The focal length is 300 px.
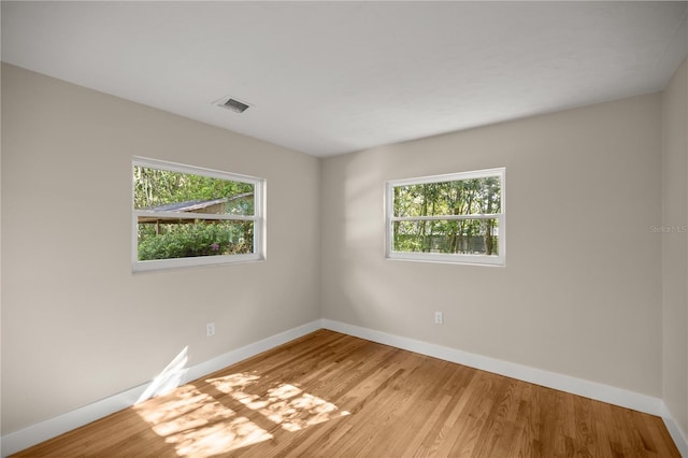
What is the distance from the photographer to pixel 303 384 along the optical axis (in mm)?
2719

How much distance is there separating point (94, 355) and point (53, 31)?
6.92 ft

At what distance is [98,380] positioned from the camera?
7.34 feet

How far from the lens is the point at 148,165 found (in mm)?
2621

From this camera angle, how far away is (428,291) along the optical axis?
3.40m

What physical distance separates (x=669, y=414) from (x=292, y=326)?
347 centimetres

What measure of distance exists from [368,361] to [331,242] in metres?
1.67

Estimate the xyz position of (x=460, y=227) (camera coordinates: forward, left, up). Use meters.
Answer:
(3.30, -1.29, 0.02)

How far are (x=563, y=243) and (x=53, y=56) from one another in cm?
397

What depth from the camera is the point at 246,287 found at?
3.34 metres

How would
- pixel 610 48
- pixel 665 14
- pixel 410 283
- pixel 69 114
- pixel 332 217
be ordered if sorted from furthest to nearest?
pixel 332 217
pixel 410 283
pixel 69 114
pixel 610 48
pixel 665 14

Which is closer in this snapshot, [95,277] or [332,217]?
[95,277]

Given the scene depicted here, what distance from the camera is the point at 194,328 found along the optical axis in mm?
2850

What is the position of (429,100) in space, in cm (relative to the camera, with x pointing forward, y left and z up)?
(245, -70, 105)

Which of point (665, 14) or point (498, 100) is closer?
point (665, 14)

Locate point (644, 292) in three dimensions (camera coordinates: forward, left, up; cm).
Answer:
(234, -234, -50)

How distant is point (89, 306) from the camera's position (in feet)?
7.24

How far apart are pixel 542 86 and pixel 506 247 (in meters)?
1.44

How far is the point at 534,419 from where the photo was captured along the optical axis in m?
2.22

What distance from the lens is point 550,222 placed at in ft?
8.85

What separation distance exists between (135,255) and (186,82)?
58.0 inches

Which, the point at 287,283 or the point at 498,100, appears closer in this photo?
the point at 498,100

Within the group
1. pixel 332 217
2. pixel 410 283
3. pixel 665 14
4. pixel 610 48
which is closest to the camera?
pixel 665 14
